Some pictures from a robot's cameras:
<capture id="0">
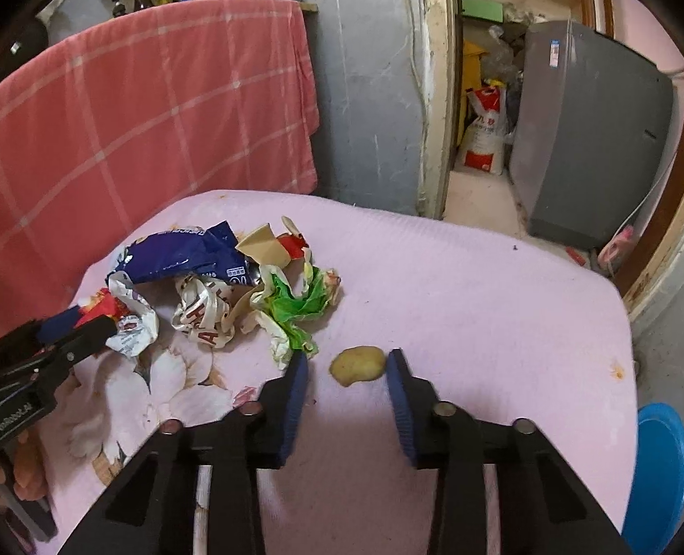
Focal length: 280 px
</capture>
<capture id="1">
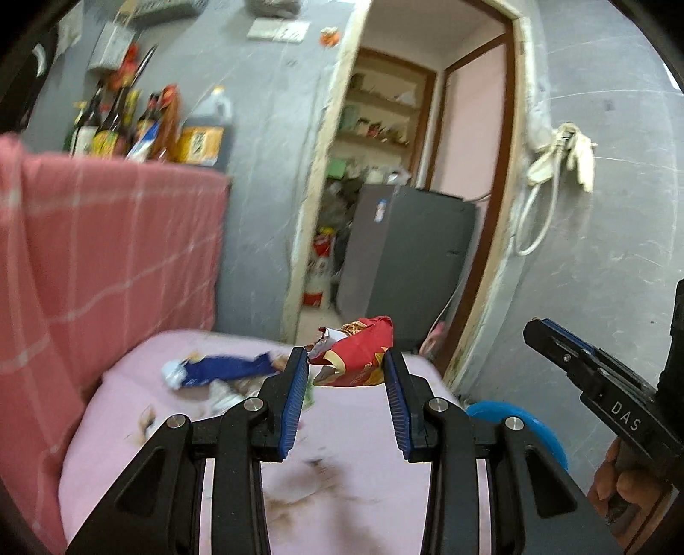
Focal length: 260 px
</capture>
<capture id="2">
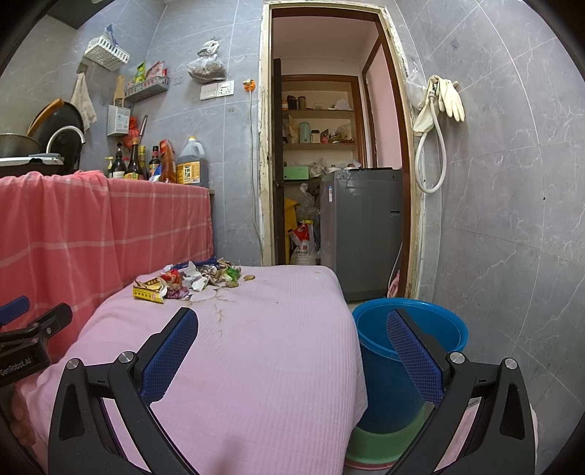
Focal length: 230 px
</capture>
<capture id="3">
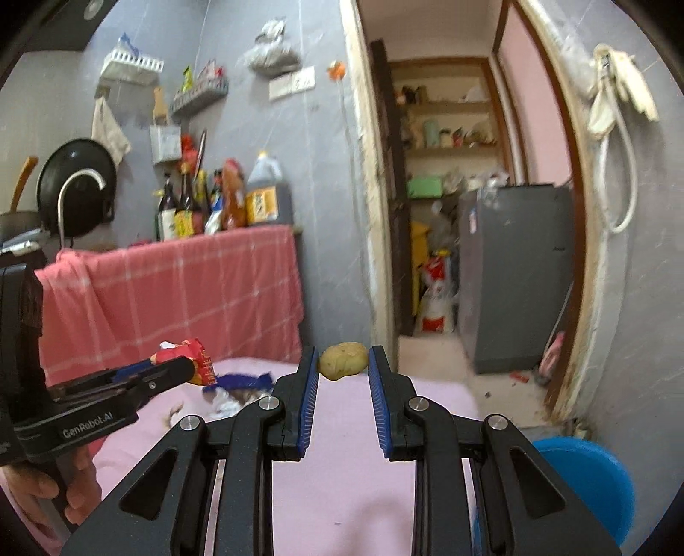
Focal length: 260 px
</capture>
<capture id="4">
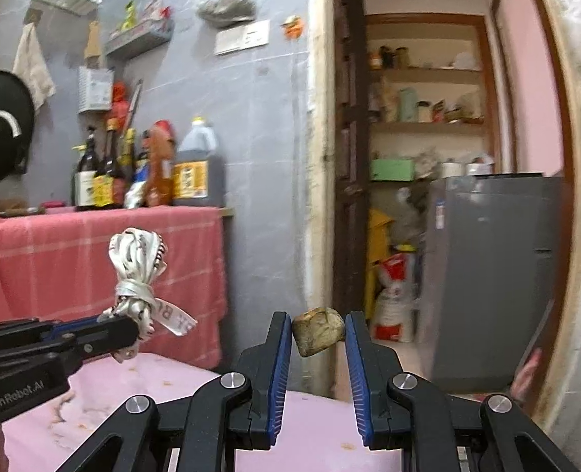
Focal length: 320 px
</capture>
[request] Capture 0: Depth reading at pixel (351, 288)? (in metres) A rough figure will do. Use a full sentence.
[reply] The range from the camera to pixel (351, 288) is 0.15 meters.
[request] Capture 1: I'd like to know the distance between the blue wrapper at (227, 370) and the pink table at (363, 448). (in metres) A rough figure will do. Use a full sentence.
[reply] As the crow flies, the blue wrapper at (227, 370) to the pink table at (363, 448) is 0.16 meters.
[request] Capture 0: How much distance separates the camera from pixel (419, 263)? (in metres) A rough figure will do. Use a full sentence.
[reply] The depth of pixel (419, 263) is 0.16 meters.
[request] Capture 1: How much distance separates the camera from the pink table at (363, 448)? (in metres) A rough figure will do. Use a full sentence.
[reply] Along the camera's viewing axis, the pink table at (363, 448) is 0.23 meters out.
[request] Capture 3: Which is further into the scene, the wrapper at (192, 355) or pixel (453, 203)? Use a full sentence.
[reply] Measured from the camera, the farther of the wrapper at (192, 355) and pixel (453, 203) is pixel (453, 203).
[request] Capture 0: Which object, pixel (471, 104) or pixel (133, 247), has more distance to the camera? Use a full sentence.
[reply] Out of pixel (471, 104) and pixel (133, 247), the one further from the camera is pixel (471, 104).
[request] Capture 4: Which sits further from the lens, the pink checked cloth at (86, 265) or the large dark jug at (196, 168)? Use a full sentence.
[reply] Ranking the large dark jug at (196, 168) and the pink checked cloth at (86, 265) by depth, the farther comes out as the large dark jug.
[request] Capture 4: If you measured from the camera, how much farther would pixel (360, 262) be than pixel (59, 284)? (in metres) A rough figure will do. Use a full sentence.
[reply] Seen from the camera, pixel (360, 262) lies further off than pixel (59, 284) by about 1.16 meters.
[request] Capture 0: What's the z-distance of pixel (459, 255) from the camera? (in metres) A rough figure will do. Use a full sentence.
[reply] Pixel (459, 255) has a depth from the camera of 0.16 meters.
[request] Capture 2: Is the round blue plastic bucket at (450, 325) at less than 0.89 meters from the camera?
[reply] Yep.
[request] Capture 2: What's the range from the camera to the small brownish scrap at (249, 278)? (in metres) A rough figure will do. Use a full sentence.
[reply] The small brownish scrap at (249, 278) lies at roughly 0.47 meters from the camera.
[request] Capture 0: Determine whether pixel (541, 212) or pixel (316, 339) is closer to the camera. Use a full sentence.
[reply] Between pixel (316, 339) and pixel (541, 212), the nearer to the camera turns out to be pixel (316, 339).
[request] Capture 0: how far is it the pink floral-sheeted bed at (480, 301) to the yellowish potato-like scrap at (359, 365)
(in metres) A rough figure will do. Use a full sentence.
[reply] The 3D distance between the pink floral-sheeted bed at (480, 301) and the yellowish potato-like scrap at (359, 365) comes to 0.08 meters.
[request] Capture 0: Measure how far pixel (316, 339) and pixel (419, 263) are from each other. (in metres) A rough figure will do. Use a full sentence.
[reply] The direct distance between pixel (316, 339) and pixel (419, 263) works out to 0.08 meters.
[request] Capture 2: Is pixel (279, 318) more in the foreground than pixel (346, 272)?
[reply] Yep.
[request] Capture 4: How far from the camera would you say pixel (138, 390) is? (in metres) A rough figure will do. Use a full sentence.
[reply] The depth of pixel (138, 390) is 0.37 meters.
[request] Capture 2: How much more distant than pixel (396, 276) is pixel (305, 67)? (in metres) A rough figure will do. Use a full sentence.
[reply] Pixel (305, 67) is more remote from the camera than pixel (396, 276) by 0.55 meters.
